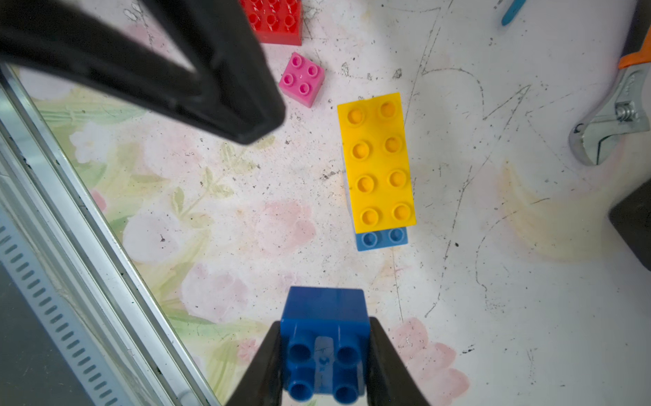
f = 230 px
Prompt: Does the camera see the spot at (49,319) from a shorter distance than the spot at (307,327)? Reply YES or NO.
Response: NO

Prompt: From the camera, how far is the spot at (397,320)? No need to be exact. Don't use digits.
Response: Ten inches

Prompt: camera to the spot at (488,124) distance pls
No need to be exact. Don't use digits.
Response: Nine inches

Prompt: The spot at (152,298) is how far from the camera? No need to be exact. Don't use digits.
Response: Ten inches

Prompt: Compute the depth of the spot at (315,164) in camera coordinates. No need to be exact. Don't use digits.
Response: Nine inches

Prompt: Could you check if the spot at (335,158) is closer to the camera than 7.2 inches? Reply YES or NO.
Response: NO

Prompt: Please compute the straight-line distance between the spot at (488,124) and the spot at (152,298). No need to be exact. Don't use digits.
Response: Sixteen inches

